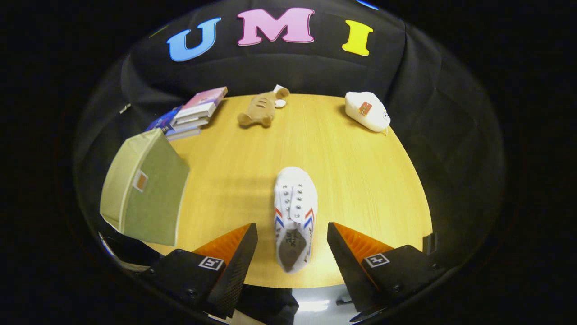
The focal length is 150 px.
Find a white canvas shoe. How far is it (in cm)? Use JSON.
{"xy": [295, 211], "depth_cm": 22.9}
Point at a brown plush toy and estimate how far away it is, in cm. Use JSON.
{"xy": [261, 109], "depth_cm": 43.1}
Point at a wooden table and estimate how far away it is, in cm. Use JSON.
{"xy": [360, 180], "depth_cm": 32.2}
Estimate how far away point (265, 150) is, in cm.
39.4
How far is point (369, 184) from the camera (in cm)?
31.3
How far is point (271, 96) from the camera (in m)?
0.49
